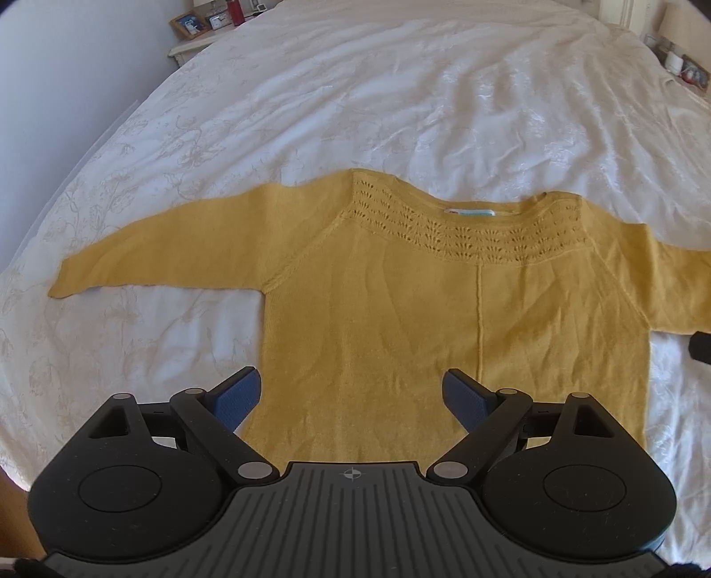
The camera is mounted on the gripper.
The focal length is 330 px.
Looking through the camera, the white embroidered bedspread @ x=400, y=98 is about 0.477 m away.
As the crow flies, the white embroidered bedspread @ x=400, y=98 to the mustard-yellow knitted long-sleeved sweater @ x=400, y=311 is 0.384 m.
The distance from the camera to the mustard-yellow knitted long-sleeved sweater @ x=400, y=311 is 0.310 m.
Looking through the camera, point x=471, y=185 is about 0.376 m away.
